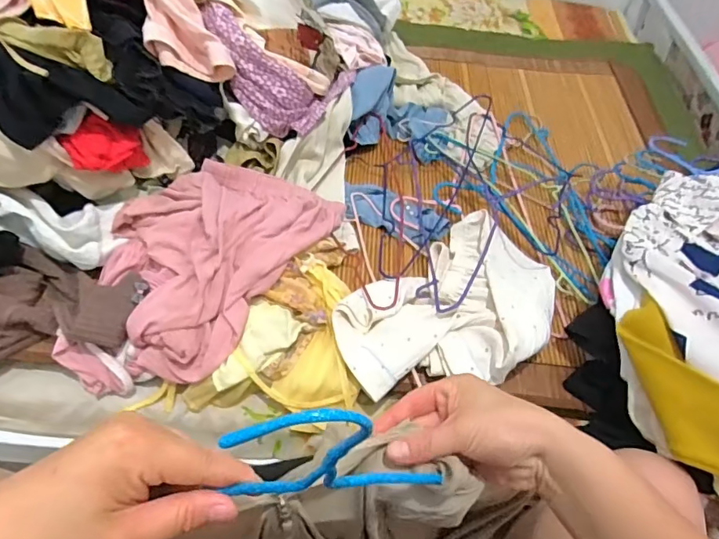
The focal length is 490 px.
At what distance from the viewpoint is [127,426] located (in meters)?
0.247

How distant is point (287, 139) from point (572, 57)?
2.461ft

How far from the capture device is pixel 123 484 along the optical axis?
23.7 centimetres

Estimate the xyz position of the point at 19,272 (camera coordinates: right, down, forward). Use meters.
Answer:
(-0.413, 0.003, 0.592)

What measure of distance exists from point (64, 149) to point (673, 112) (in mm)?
1160

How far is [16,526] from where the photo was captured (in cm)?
22.4

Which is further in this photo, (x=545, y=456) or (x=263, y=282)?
(x=263, y=282)

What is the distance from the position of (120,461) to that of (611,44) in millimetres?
1380

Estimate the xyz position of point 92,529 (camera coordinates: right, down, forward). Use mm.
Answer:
(-128, 124, 232)

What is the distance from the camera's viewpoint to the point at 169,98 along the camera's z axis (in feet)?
2.140

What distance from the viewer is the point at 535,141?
885 mm

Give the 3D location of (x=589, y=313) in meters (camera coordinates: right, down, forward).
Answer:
(0.276, 0.053, 0.584)

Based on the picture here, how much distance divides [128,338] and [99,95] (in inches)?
10.98

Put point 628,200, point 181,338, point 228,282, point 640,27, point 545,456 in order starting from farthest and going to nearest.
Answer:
point 640,27, point 628,200, point 228,282, point 181,338, point 545,456

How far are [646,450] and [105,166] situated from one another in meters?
0.693

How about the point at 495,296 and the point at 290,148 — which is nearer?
the point at 495,296

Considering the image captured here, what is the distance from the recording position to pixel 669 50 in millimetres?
1143

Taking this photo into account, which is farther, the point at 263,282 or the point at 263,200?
the point at 263,200

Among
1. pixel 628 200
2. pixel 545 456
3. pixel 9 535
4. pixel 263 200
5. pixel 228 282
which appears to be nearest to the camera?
pixel 9 535

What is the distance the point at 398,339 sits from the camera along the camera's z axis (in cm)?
57.1

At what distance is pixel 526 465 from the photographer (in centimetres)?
32.7

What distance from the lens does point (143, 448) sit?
24.3 cm

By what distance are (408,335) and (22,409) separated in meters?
0.464
